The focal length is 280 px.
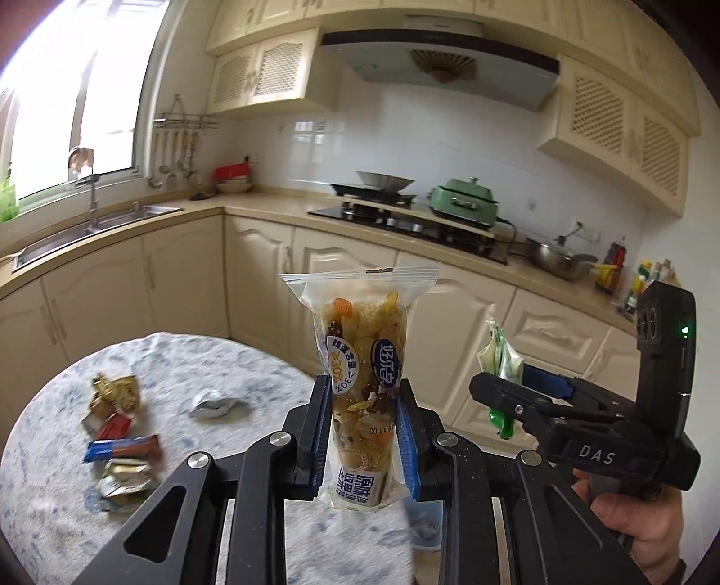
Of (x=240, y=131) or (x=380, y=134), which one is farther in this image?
(x=240, y=131)

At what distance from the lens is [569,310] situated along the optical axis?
838 mm

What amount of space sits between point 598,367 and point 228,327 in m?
1.75

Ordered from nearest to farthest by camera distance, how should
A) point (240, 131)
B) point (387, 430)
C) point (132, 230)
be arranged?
point (387, 430), point (132, 230), point (240, 131)

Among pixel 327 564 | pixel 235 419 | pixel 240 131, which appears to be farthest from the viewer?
pixel 240 131

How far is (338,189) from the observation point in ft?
3.57

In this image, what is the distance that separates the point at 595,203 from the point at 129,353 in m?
1.83

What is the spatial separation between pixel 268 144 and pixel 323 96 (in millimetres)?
545

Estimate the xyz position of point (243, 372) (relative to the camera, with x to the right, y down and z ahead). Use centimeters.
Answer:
(-18.8, 8.6, 42.1)

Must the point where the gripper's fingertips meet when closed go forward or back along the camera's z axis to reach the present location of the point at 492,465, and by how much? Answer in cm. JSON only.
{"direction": "back", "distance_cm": 6.0}

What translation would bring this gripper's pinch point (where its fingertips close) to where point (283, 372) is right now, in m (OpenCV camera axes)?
(-0.126, 0.052, 0.309)

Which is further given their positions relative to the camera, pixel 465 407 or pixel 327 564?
pixel 465 407

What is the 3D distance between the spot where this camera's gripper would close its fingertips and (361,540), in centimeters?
21.6

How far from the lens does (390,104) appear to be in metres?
1.22

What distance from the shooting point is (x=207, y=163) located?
145.2cm

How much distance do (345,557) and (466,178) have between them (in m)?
1.49

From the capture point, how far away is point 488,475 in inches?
2.67

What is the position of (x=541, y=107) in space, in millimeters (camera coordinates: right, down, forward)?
(826, -980, 894)

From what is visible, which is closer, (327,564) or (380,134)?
(327,564)

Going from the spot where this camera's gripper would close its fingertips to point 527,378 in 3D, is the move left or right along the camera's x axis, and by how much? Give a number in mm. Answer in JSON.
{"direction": "right", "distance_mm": 120}

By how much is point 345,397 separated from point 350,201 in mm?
1102

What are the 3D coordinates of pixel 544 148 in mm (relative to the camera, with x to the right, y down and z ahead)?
(821, -770, 969)

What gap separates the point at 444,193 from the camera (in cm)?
96.7

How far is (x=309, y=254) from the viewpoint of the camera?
110.3cm

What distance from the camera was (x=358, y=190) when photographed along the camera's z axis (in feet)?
3.53

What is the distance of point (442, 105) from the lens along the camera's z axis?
3.710 feet

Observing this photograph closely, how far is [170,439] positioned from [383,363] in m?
0.34
